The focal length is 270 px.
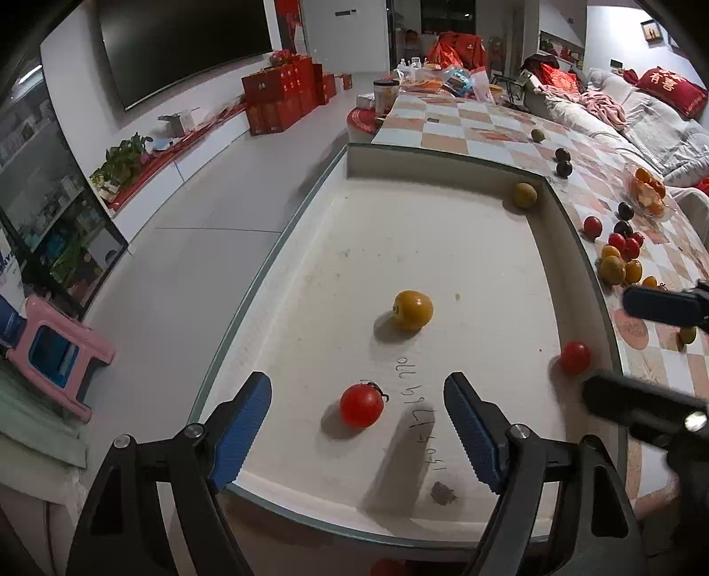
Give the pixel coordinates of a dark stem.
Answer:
(378, 388)

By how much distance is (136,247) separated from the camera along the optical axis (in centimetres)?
113.0

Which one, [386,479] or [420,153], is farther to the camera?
[420,153]

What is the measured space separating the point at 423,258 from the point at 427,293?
31 millimetres

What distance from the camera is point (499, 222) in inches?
8.18

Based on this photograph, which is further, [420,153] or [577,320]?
[420,153]

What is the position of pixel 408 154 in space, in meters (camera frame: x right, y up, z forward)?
(0.050, 0.144, 0.234)

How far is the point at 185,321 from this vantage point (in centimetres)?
86.2

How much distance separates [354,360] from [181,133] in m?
2.016

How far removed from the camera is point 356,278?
178mm

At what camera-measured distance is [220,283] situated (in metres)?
0.949

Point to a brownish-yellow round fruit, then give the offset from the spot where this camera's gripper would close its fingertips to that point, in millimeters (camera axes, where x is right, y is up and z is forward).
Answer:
(525, 195), offset (158, 136, 76)

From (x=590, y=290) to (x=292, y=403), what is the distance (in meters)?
0.198

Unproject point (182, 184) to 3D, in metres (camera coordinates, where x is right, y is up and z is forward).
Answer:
(-1.105, 0.751, 1.352)

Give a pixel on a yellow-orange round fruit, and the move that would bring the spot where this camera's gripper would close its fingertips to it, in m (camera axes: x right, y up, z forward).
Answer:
(412,309), offset (0.029, 0.031, 0.007)

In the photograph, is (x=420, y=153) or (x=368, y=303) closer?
(x=368, y=303)

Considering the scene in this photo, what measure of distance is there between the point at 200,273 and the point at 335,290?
1033 mm

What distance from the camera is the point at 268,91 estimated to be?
60.18 inches

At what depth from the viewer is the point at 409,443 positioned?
0.116 metres

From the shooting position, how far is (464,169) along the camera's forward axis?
0.228 metres

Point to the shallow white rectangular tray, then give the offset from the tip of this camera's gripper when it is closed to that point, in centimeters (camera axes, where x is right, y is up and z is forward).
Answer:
[443,155], offset (8.3, 17.7, 9.6)
